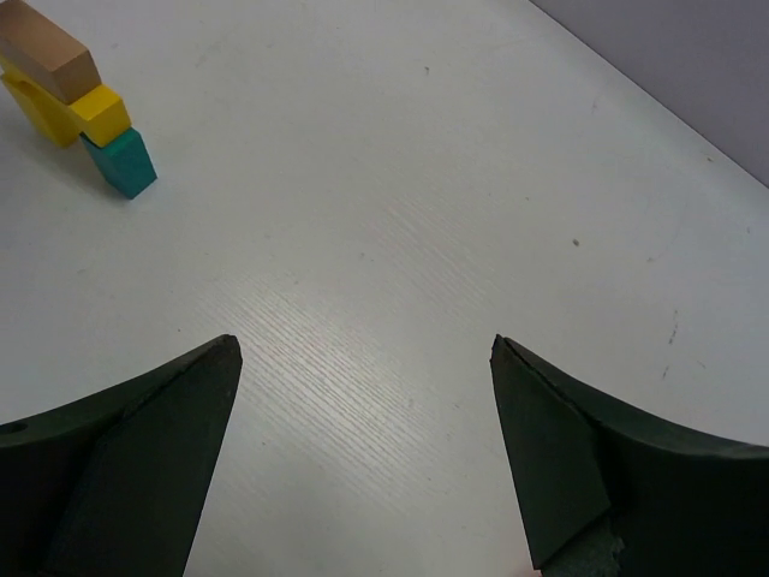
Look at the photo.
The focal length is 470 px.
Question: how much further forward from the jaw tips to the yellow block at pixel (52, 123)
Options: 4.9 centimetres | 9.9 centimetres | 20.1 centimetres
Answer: 20.1 centimetres

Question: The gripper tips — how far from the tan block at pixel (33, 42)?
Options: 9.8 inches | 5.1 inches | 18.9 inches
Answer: 9.8 inches

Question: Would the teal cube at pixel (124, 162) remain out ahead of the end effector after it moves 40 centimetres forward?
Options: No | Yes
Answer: No

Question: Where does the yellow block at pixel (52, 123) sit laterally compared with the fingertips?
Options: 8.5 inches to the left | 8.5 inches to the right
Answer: 8.5 inches to the left

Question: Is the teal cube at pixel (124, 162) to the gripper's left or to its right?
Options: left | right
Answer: left

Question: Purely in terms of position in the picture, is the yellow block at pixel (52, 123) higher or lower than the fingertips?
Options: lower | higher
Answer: higher

